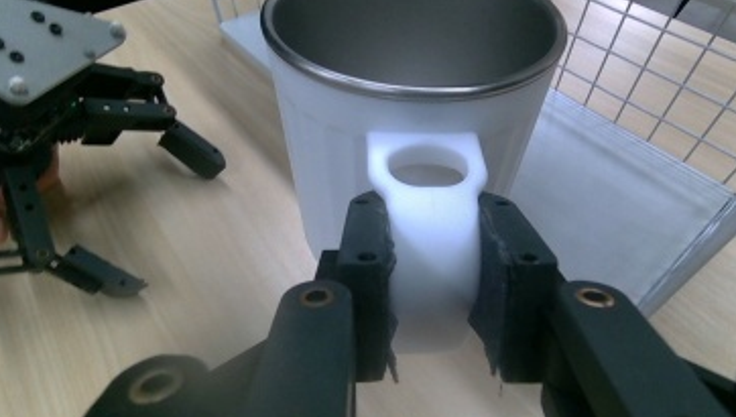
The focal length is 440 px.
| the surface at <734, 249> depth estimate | 0.25 m |
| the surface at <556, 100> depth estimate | 0.32 m |
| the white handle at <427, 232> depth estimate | 0.09 m |
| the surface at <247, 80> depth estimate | 0.38 m |
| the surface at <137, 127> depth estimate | 0.28 m |
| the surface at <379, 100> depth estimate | 0.10 m |
